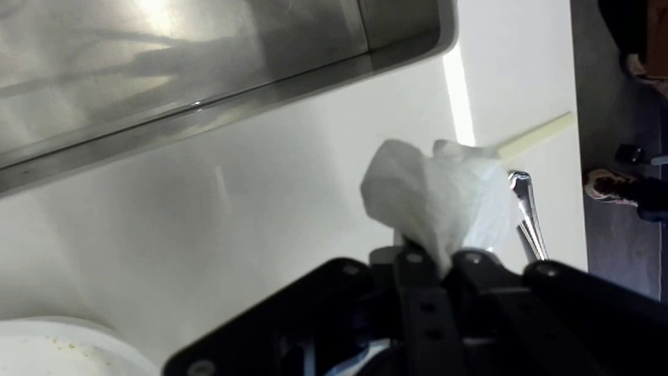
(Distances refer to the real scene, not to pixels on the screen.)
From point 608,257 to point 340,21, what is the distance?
1580 mm

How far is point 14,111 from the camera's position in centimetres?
36.8

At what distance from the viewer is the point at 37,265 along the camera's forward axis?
24.4 centimetres

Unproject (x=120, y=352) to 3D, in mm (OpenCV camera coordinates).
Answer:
(-115, 89, 240)

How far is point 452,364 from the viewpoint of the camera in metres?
0.078

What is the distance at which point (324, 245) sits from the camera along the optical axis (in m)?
0.293

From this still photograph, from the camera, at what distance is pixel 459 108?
298 mm

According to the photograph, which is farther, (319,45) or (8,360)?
(319,45)

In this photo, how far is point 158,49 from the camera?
15.45 inches

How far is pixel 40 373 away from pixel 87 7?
28.1 cm

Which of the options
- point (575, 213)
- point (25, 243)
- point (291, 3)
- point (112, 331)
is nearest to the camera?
point (25, 243)

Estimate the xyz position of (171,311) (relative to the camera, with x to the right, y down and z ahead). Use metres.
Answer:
(-0.100, 0.076, 0.274)

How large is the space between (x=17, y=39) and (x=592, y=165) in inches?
59.94

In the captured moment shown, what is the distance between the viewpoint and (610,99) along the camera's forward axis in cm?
137.1

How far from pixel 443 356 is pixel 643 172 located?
1758 mm

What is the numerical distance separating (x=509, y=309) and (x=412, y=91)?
0.687 feet

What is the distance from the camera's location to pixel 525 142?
1.044 feet

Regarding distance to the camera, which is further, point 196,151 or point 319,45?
point 319,45

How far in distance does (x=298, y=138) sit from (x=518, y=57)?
0.158 metres

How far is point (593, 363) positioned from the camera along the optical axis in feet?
0.257

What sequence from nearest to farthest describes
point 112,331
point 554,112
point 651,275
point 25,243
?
point 25,243, point 112,331, point 554,112, point 651,275

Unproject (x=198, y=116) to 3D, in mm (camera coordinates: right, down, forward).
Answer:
(-119, -63, 394)

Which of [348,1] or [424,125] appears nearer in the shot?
[424,125]
